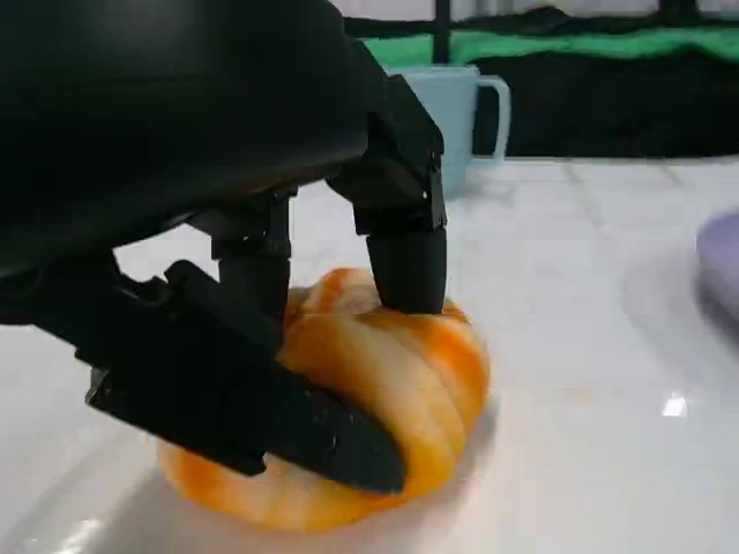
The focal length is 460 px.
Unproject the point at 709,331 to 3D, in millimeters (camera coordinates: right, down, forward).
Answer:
(151, 24, 203)

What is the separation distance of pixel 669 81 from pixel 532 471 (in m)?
0.66

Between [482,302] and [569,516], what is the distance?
12.1 cm

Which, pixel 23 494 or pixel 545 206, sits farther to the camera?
pixel 545 206

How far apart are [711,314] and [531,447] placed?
5.14 inches

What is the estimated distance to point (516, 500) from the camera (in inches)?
5.37

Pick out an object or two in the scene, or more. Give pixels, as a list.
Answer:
- bread [394, 386]

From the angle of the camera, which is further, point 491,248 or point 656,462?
point 491,248

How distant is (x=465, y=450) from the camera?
0.506 ft

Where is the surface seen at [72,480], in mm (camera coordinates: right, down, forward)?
(-102, 69, 152)

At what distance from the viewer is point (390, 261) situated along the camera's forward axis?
0.14 metres

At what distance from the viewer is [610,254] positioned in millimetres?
279

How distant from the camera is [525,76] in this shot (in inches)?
25.97

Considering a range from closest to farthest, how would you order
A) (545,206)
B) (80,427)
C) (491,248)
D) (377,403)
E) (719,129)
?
(377,403) < (80,427) < (491,248) < (545,206) < (719,129)

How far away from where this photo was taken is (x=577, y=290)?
0.24 metres

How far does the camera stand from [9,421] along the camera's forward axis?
17.8cm

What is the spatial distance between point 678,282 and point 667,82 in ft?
1.64

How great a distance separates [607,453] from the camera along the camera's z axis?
14.9cm
